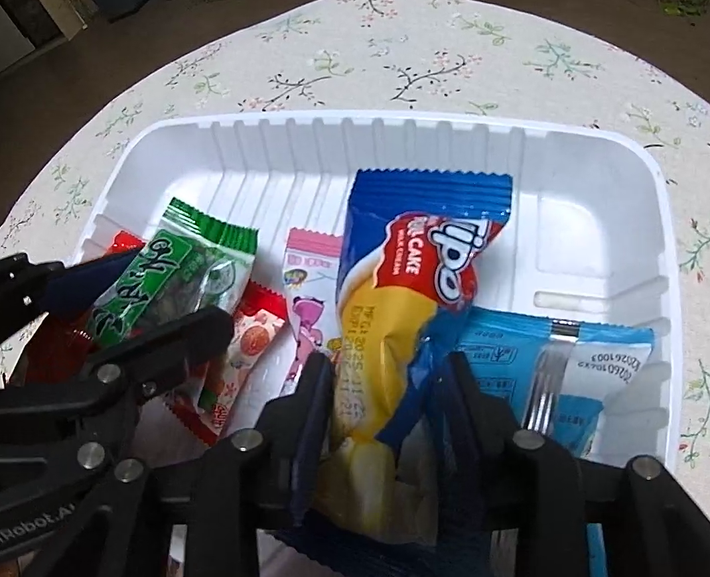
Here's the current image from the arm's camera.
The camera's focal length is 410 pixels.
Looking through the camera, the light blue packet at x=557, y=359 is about 4.3 inches away.
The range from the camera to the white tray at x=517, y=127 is 5.6 inches.
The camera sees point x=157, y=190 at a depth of 8.6 inches.
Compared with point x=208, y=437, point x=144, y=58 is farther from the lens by 44.6 inches.
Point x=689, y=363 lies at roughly 4.6 inches from the camera.
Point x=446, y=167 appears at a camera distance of 6.5 inches.
